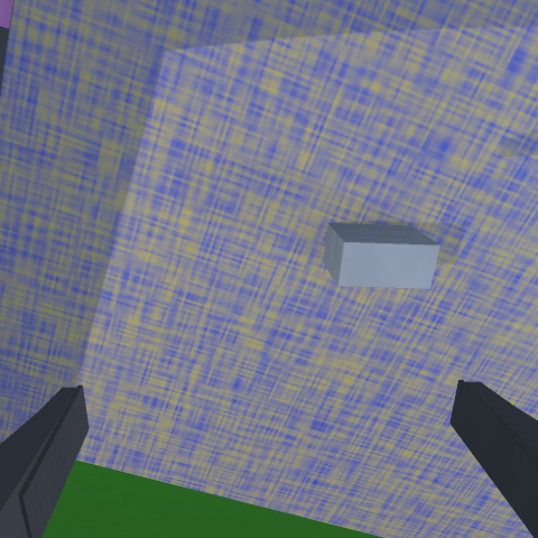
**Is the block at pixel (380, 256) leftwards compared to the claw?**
no

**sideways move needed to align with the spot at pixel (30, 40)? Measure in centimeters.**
left 17.6 centimeters

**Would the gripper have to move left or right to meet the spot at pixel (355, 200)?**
right

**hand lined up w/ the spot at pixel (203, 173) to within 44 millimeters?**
yes

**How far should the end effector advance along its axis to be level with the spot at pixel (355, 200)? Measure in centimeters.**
approximately 32.9 centimeters

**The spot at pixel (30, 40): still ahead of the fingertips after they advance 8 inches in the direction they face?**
yes

